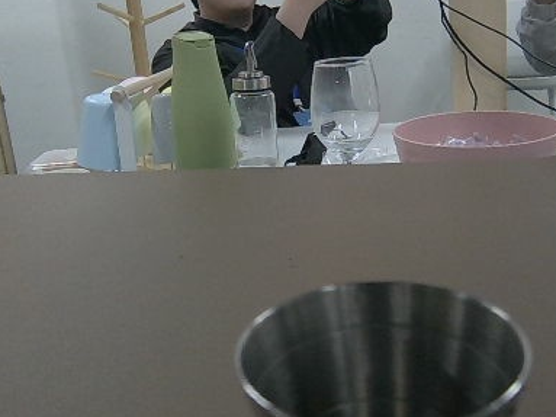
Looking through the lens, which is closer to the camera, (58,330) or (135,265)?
(58,330)

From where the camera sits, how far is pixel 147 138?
0.83m

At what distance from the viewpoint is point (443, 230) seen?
47.3cm

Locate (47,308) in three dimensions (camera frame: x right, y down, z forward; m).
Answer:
(-0.138, 0.060, 0.414)

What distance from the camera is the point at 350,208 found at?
53.5cm

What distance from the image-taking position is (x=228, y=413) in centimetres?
29.7

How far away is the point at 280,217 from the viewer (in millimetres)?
532

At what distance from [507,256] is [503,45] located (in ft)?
2.73

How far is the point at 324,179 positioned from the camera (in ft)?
2.02

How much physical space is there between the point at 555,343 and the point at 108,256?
30.2cm

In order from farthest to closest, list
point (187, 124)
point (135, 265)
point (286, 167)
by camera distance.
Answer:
point (187, 124) > point (286, 167) > point (135, 265)

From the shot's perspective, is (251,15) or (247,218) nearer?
(247,218)

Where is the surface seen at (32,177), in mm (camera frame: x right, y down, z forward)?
(-258, -32, 719)

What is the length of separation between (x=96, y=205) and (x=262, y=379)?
517mm

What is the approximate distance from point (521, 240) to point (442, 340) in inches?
13.54

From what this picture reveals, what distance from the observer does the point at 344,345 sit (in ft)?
0.43

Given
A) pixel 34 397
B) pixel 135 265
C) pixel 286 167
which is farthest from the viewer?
pixel 286 167

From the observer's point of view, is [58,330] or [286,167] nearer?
[58,330]

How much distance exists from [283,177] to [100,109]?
0.30m

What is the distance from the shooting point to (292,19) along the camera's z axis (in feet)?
4.16

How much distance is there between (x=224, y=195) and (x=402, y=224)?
0.18 meters

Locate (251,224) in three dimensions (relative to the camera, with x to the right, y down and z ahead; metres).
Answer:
(-0.020, 0.012, 0.520)

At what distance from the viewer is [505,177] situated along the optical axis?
1.873 feet
